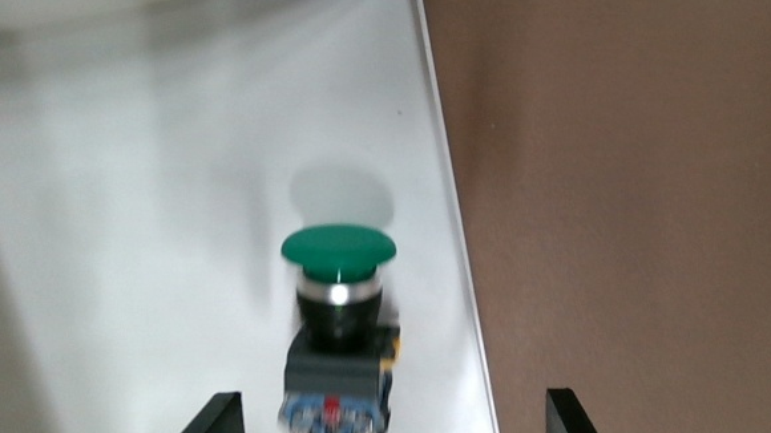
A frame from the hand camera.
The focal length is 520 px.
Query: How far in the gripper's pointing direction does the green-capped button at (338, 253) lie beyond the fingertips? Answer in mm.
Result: 25
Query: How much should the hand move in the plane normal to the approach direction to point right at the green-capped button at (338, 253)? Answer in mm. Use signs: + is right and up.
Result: [-21, 43]
